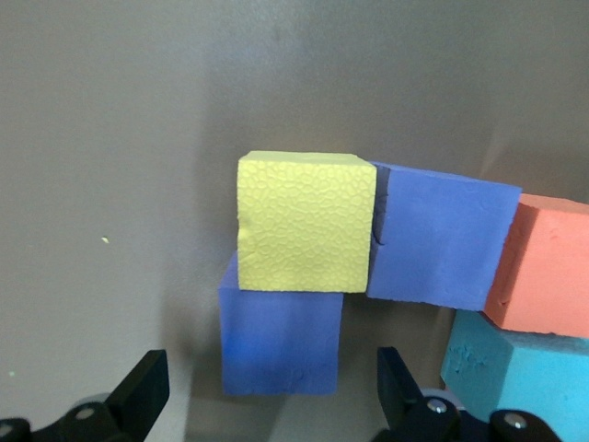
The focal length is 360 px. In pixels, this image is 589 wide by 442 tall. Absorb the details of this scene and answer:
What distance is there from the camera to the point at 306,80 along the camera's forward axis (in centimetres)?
19.8

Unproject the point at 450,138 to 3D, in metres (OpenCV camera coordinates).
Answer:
(0.090, -0.049, 0.207)

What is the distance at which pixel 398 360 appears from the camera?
0.437 ft

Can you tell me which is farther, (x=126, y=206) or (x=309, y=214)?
(x=126, y=206)

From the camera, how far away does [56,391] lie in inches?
9.66

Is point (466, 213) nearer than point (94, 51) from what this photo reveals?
Yes

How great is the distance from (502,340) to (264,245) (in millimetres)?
135

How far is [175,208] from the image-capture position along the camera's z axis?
214 millimetres

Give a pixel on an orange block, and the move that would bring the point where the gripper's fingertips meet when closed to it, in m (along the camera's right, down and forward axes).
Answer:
(543, 266), offset (0.125, -0.039, -0.001)

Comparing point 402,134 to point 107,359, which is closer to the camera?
point 402,134

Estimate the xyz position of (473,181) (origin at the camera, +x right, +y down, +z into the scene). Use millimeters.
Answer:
(77, -18, 154)

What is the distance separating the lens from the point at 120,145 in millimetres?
204

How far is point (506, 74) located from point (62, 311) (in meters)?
0.31

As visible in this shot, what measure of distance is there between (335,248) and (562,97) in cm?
16.6

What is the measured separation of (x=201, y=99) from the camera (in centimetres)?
19.9

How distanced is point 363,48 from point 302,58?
34mm

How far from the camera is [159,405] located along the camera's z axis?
0.14 metres

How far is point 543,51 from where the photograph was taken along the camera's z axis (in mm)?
196
